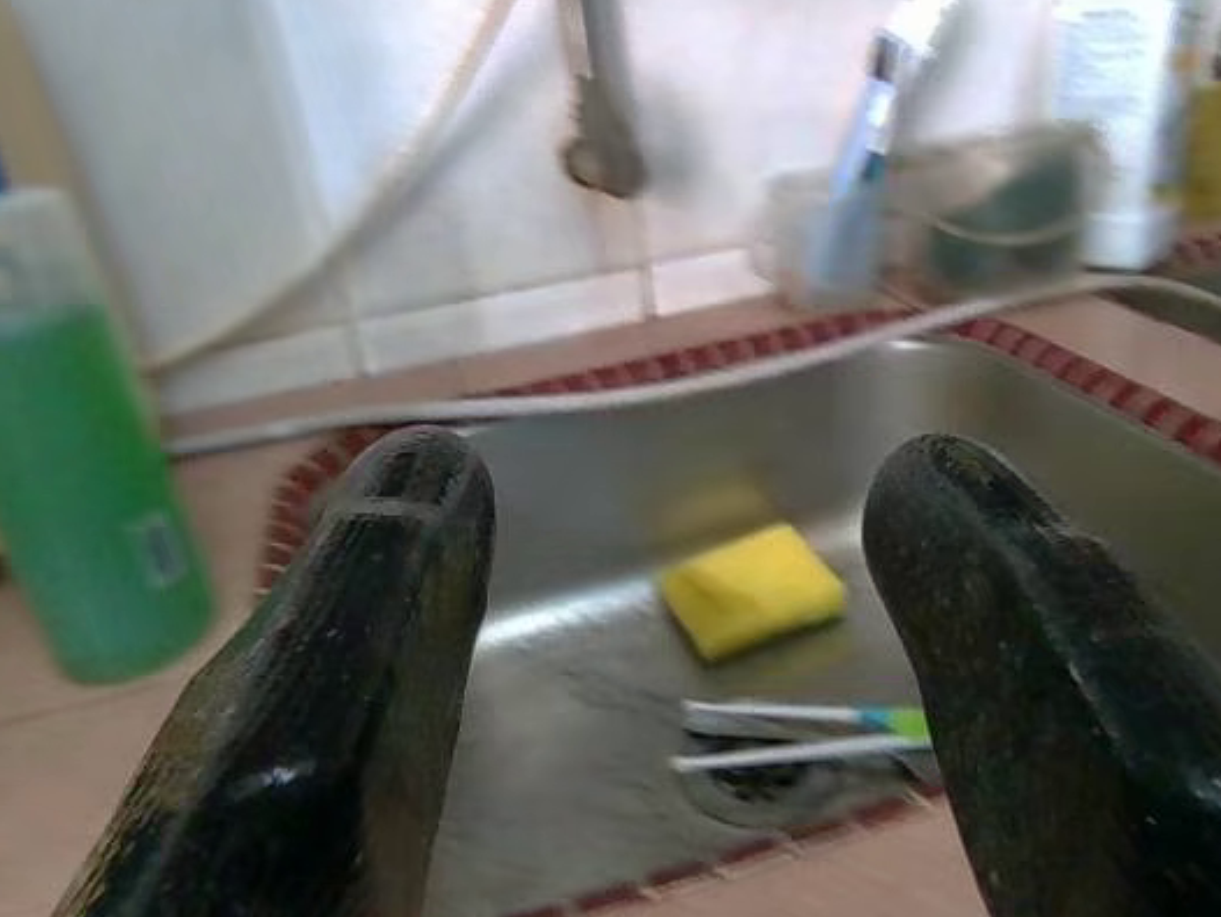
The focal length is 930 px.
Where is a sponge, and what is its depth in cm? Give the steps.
Location: (748, 590)
Endpoints: (673, 619), (827, 565)
Span in pixels = √((827 - 673)² + (619 - 565)²) = 163 px
Actual span ≈ 9.8 cm
Depth = focal length × actual span / span in pixels = 930 × 9.8 / 163 = 55.9 cm
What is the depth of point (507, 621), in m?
0.555
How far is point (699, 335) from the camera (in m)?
0.583
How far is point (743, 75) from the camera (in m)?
0.574
